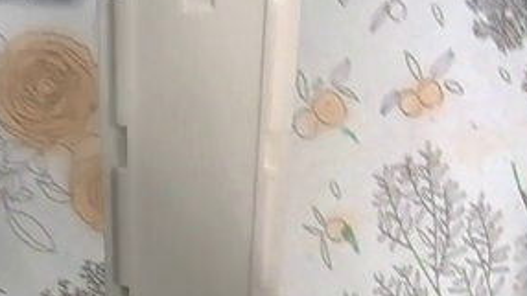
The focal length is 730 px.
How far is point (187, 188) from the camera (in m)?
0.110
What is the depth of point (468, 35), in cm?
25.5
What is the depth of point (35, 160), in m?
0.249
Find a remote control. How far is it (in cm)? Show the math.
Pixel: (187, 153)
Endpoints: (105, 249), (279, 249)
Size in pixels = 279 - 105 = 174 px
True size ≈ 2.8 cm
Distance from the camera = focal length × true size / size in pixels = 730 × 2.8 / 174 = 11.7 cm
